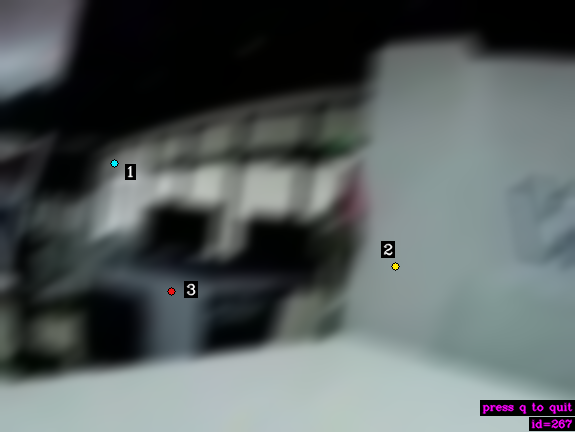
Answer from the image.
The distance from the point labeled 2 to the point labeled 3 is 1.40 m.
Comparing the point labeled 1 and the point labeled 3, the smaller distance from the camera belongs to the point labeled 3.
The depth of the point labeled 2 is 2.59 m.
